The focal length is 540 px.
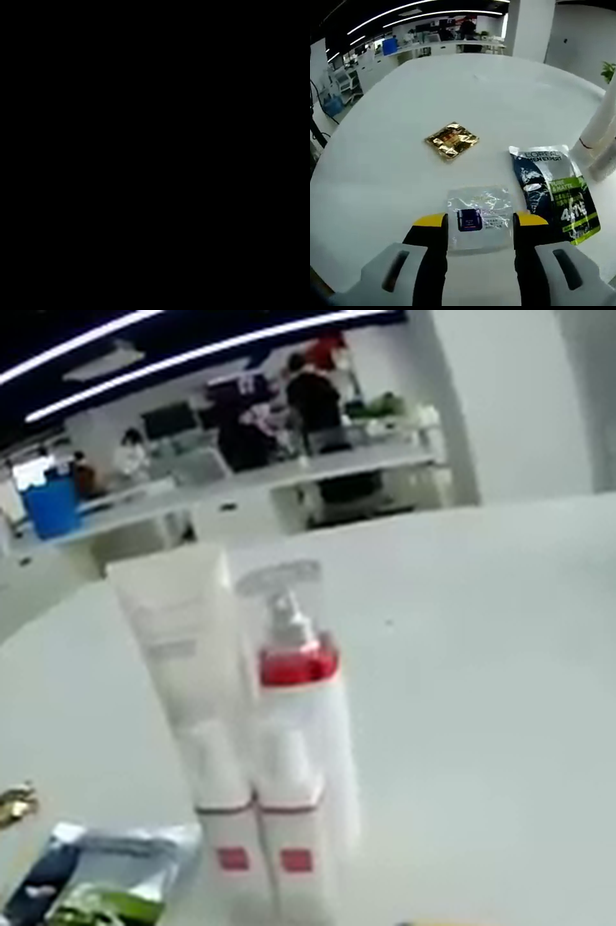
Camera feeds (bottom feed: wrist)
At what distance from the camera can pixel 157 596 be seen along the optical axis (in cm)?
25.1

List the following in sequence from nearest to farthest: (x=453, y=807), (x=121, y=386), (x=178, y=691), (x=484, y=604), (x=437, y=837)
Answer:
(x=178, y=691) → (x=437, y=837) → (x=453, y=807) → (x=484, y=604) → (x=121, y=386)

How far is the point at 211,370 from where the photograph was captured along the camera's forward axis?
5.57 m

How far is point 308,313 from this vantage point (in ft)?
17.60

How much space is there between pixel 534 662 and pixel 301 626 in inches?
12.30

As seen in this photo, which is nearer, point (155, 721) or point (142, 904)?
point (142, 904)

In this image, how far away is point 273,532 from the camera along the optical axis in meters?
2.50

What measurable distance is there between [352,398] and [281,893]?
6125 millimetres

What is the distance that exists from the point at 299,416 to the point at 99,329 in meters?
2.00

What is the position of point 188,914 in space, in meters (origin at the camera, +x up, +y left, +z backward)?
(-0.165, 0.058, -0.264)

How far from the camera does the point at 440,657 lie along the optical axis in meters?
0.52

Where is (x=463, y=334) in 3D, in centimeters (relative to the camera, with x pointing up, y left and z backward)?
(137.5, -89.4, -234.1)

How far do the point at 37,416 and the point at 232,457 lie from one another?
9.136 ft

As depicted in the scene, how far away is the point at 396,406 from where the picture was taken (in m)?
5.30

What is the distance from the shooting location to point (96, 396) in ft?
17.60

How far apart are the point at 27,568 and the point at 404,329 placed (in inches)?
195.75

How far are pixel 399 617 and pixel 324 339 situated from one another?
5.84 m

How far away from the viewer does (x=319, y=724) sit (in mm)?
246

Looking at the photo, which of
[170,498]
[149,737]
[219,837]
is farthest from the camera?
[170,498]

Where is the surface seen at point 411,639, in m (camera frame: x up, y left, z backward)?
(-0.020, -0.111, -0.564)

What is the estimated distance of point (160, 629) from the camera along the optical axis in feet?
0.84

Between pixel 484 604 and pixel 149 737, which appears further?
pixel 484 604

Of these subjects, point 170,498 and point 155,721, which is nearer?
point 155,721
